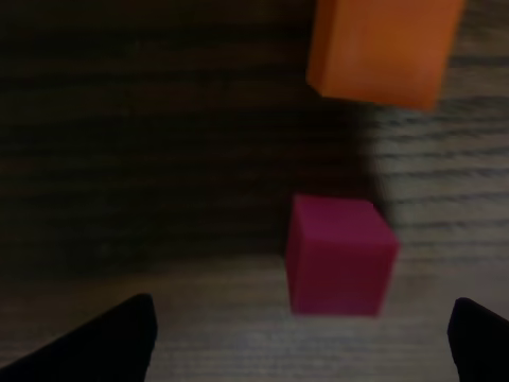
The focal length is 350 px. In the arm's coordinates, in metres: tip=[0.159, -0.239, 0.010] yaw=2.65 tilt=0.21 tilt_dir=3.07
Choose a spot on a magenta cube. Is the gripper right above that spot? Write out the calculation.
Magenta cube: at (339, 255)
Where the gripper would land: (298, 319)
Gap right in the picture ≈ 0.010 m
Gap up in the picture ≈ 0.021 m
Picture right, in the arm's axes = (cos(yaw), sin(yaw)) = (cos(2.65), sin(2.65)) = (-0.882, 0.472)
Picture up, in the arm's axes = (-sin(yaw), cos(yaw)) = (-0.472, -0.882)
Move = gap right × picture right + gap up × picture up = 0.010 × (-0.882, 0.472) + 0.021 × (-0.472, -0.882) = (-0.019, -0.014) m
New position = tip + move = (0.159, -0.239) + (-0.019, -0.014) = (0.140, -0.253) m
Length of the move = √((-0.019)² + (-0.014)²) = 0.024 m
Lined up (within 0.02 m)? 0.024 ≥ 0.02, so no
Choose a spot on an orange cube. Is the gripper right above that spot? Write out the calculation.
Orange cube: at (385, 48)
Where the gripper would land: (298, 319)
Gap right in the picture ≈ 0.017 m
Gap up in the picture ≈ 0.069 m
Picture right, in the arm's axes = (cos(yaw), sin(yaw)) = (cos(2.65), sin(2.65)) = (-0.882, 0.472)
Picture up, in the arm's axes = (-sin(yaw), cos(yaw)) = (-0.472, -0.882)
Move = gap right × picture right + gap up × picture up = 0.017 × (-0.882, 0.472) + 0.069 × (-0.472, -0.882) = (-0.048, -0.053) m
New position = tip + move = (0.159, -0.239) + (-0.048, -0.053) = (0.111, -0.292) m
Length of the move = √((-0.048)² + (-0.053)²) = 0.072 m
Lined up (within 0.02 m)? 0.072 ≥ 0.02, so no
